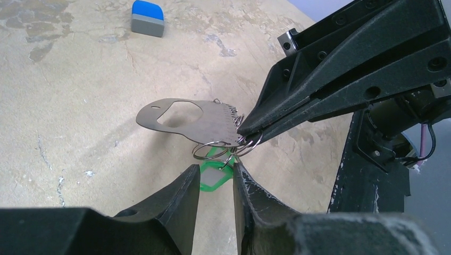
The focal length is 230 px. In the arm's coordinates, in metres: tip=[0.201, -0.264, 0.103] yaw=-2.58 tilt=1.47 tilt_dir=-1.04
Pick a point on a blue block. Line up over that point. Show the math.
Blue block: at (148, 19)
Where the gripper would land: (185, 209)
Error right in the picture ≈ -0.087 m
Error up in the picture ≈ 0.235 m
Picture right, in the arm's axes = (cos(yaw), sin(yaw)) = (cos(-2.58), sin(-2.58)) = (-0.846, -0.533)
Picture up, in the arm's axes = (-sin(yaw), cos(yaw)) = (0.533, -0.846)
Move = error right * picture right + error up * picture up = -0.087 * (-0.846, -0.533) + 0.235 * (0.533, -0.846) = (0.199, -0.152) m
New position = tip + move = (0.201, -0.264) + (0.199, -0.152) = (0.400, -0.416) m
Distance to move = sqrt(0.199^2 + (-0.152)^2) = 0.250 m
Lined up before the move (within 0.02 m)? 0.250 >= 0.02, so no
